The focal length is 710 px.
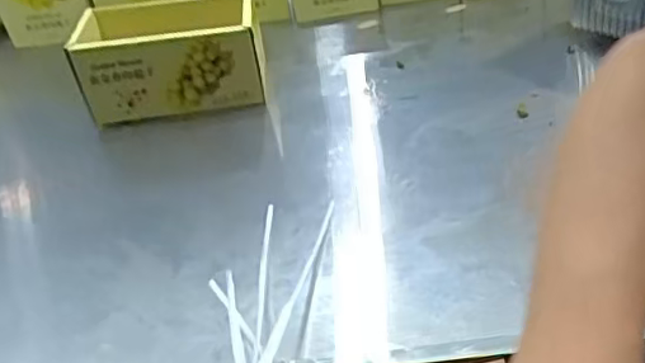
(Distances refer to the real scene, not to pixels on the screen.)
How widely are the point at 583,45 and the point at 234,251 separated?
1.959ft

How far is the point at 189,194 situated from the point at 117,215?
0.083 meters

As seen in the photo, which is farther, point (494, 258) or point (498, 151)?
point (498, 151)

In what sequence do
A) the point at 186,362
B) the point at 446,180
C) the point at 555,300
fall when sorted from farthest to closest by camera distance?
the point at 446,180 → the point at 186,362 → the point at 555,300

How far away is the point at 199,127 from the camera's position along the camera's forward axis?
1.005 metres

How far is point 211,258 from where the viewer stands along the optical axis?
73.9 centimetres

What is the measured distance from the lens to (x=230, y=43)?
3.169 feet

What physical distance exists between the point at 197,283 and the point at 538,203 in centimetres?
35.4

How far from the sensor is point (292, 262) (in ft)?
2.322

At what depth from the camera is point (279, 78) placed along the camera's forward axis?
1.072m

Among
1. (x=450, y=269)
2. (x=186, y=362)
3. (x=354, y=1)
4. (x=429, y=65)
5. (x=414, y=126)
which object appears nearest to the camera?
(x=186, y=362)

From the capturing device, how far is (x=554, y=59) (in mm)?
973

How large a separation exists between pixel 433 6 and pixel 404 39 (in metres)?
0.151

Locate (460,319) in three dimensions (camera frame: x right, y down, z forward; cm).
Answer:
(11.8, 11.8, 59.9)

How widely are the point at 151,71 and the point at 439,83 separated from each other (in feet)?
1.239

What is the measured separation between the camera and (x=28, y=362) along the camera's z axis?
0.637 meters

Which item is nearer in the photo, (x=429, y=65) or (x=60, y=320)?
(x=60, y=320)

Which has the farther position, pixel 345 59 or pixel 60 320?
pixel 345 59

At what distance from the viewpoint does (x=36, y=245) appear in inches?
31.08

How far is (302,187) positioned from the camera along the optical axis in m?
0.829

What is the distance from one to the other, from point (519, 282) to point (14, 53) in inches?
42.57

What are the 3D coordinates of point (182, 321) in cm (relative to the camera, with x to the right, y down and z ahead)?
(-12.3, 12.6, 66.1)

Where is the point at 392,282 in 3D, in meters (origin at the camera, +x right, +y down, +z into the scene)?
(0.067, 0.095, 0.667)
